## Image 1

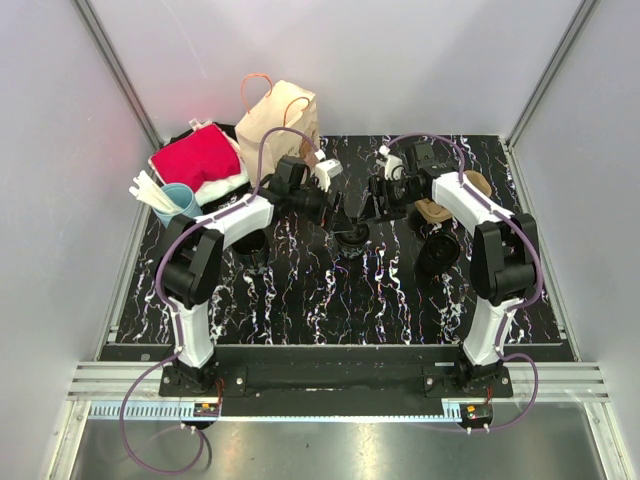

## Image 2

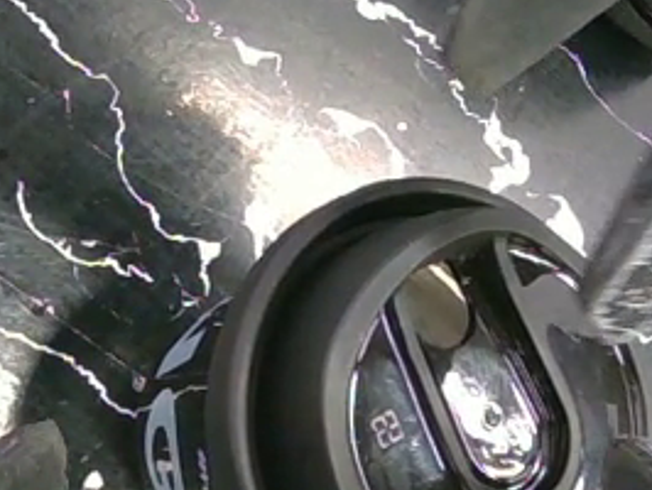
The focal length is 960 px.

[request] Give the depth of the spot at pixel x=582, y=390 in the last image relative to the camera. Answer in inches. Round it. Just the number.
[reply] 6
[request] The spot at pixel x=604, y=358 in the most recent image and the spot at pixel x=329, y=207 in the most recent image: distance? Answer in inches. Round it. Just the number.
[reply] 2
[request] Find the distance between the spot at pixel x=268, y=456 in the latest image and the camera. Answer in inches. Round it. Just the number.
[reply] 6
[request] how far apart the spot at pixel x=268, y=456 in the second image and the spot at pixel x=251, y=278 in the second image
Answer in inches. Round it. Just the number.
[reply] 1
